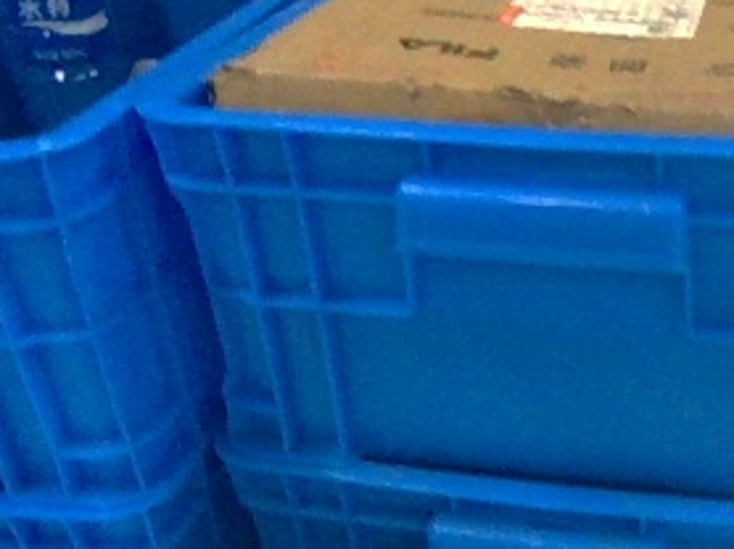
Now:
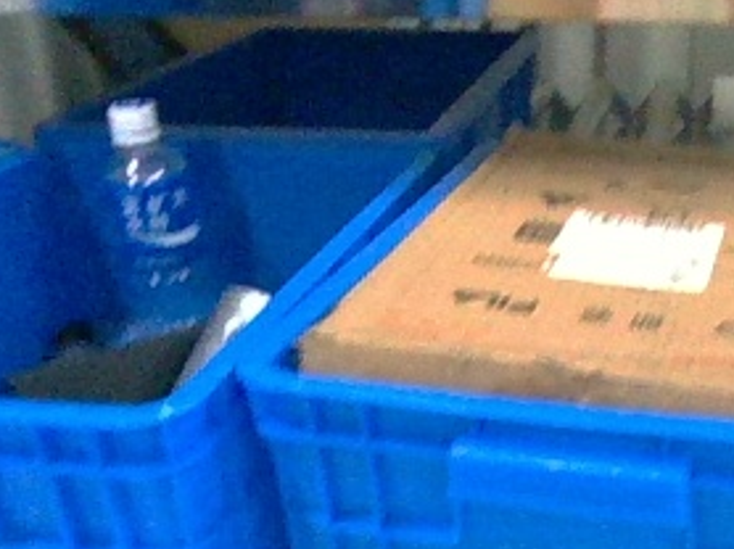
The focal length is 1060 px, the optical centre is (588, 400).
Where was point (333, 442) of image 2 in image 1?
[258, 191]
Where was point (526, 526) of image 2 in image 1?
[493, 288]
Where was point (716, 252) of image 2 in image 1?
[704, 5]
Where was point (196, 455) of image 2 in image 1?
[90, 207]
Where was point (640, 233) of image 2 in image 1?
out of view
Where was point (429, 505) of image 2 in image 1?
[376, 268]
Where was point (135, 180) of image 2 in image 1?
out of view
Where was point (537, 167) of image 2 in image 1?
out of view
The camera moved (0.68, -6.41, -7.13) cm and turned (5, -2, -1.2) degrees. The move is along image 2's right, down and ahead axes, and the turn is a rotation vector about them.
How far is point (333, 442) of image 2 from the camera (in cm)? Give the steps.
Match in image 1: (258, 191)
Lens distortion: small
Corrected for the turn = (258, 191) rotated by (-5, 2, 1.2) degrees = (306, 281)
Disparity in y = 281 - 442 = -161 px
Pixels from centre = 281 - 400 = -119 px
Depth = (focal length × move down - pixels from centre × move ahead) / disparity = (1060 × (-6.41) - (-119) × (-7.13)) / (-161) = (-6794.6 - 848.47) / (-161) = -7643.07 / (-161) = 47.5 cm
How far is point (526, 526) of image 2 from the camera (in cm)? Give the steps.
Match in image 1: (493, 288)
Lens distortion: small
Corrected for the turn = (493, 288) rotated by (-5, 2, 1.2) degrees = (532, 380)
Disparity in y = 380 - 526 = -146 px
Pixels from centre = 380 - 400 = -20 px
Depth = (focal length × move down - pixels from centre × move ahead) / disparity = (1060 × (-6.41) - (-20) × (-7.13)) / (-146) = (-6794.6 - 142.6) / (-146) = -6937.2 / (-146) = 47.5 cm
